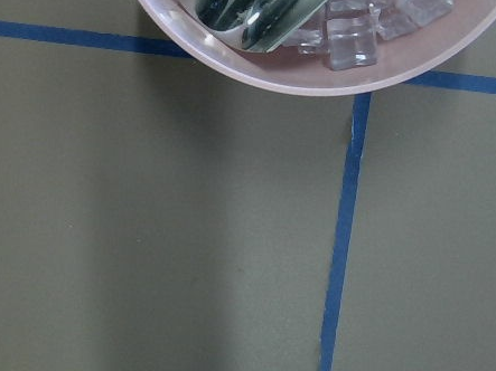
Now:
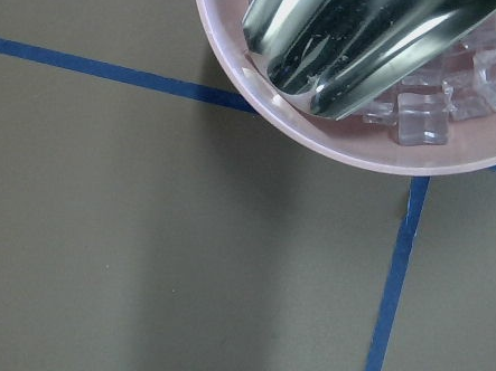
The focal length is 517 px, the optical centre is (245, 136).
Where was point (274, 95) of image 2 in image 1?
[206, 35]
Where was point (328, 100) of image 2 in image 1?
[259, 33]
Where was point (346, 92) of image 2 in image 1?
[275, 23]
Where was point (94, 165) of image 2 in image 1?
[42, 130]
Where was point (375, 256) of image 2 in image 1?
[326, 182]
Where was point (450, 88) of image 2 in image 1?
[377, 10]
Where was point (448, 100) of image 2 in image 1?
[375, 21]
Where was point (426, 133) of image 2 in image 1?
[357, 56]
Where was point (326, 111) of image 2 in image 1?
[257, 43]
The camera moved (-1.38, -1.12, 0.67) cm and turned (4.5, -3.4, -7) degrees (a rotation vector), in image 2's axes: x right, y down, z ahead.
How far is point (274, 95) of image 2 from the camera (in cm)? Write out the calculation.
In image 1: (206, 35)
Lens distortion: small
Corrected for the turn = (206, 35) rotated by (-4.5, 3.4, 7) degrees = (247, 75)
Shift in x = 247 - 274 = -27 px
Pixels from centre = 247 - 245 = 2 px
Depth = (focal length * move right - pixels from centre * move ahead) / shift = (517 * (-1.38) - 2 * 0.67) / (-27) = (-713.46 - 1.34) / (-27) = -714.8 / (-27) = 26.5 cm
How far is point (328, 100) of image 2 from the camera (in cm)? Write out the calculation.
In image 1: (259, 33)
Lens distortion: small
Corrected for the turn = (259, 33) rotated by (-4.5, 3.4, 7) degrees = (299, 79)
Shift in x = 299 - 328 = -29 px
Pixels from centre = 299 - 245 = 54 px
Depth = (focal length * move right - pixels from centre * move ahead) / shift = (517 * (-1.38) - 54 * 0.67) / (-29) = (-713.46 - 36.18) / (-29) = -749.64 / (-29) = 25.8 cm
